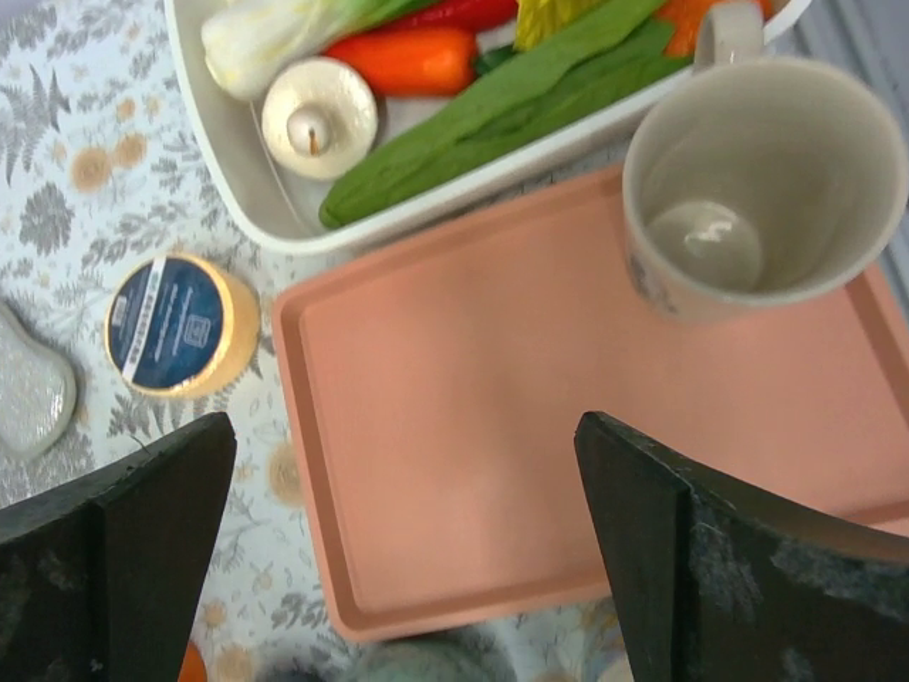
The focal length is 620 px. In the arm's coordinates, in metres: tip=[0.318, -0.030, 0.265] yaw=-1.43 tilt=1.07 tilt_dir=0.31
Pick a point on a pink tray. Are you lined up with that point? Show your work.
Pink tray: pixel (510, 384)
Where the gripper would land if lowered vertically: (522, 443)
Error right in the image ~ -0.006 m
Error up in the image ~ 0.035 m
Image right, in the arm's axes = (cos(yaw), sin(yaw)) = (cos(-1.43), sin(-1.43)) = (0.140, -0.990)
Image up, in the arm's axes = (-sin(yaw), cos(yaw)) = (0.990, 0.140)
Move = error right * image right + error up * image up = -0.006 * (0.140, -0.990) + 0.035 * (0.990, 0.140) = (0.034, 0.011) m
New position = tip + move = (0.318, -0.030) + (0.034, 0.011) = (0.352, -0.019) m
Length of the move = sqrt(0.034**2 + 0.011**2) = 0.036 m
Lined up (within 0.02 m)? 0.036 >= 0.02, so no
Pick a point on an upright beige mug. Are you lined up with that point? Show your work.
Upright beige mug: pixel (766, 186)
Where the gripper would land if lowered vertically: (522, 443)
Error right in the image ~ 0.130 m
Error up in the image ~ 0.121 m
Image right, in the arm's axes = (cos(yaw), sin(yaw)) = (cos(-1.43), sin(-1.43)) = (0.140, -0.990)
Image up, in the arm's axes = (-sin(yaw), cos(yaw)) = (0.990, 0.140)
Move = error right * image right + error up * image up = 0.130 * (0.140, -0.990) + 0.121 * (0.990, 0.140) = (0.138, -0.112) m
New position = tip + move = (0.318, -0.030) + (0.138, -0.112) = (0.456, -0.142) m
Length of the move = sqrt(0.138**2 + (-0.112)**2) = 0.178 m
Lined up (within 0.02 m)? 0.178 >= 0.02, so no
